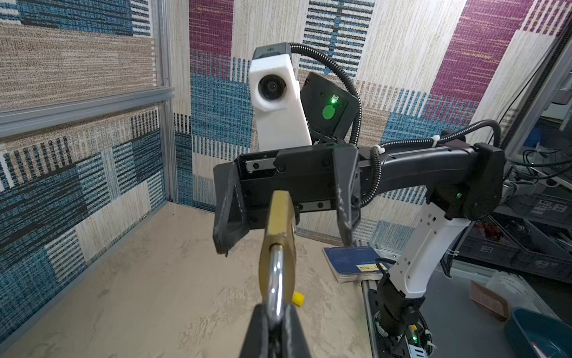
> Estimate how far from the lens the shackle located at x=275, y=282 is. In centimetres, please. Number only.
8.9
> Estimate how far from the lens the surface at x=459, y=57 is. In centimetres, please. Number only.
61.1
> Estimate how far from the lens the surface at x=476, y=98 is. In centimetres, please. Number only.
64.1
